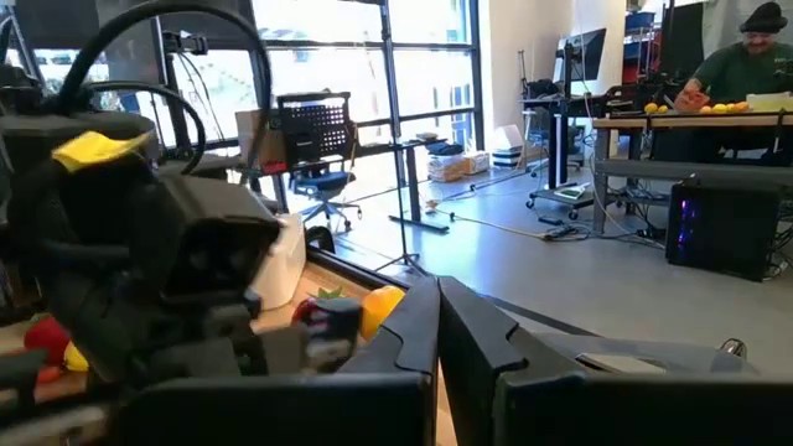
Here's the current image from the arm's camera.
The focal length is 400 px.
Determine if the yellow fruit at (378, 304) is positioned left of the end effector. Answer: Yep
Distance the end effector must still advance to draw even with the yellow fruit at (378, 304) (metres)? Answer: 0.266 m
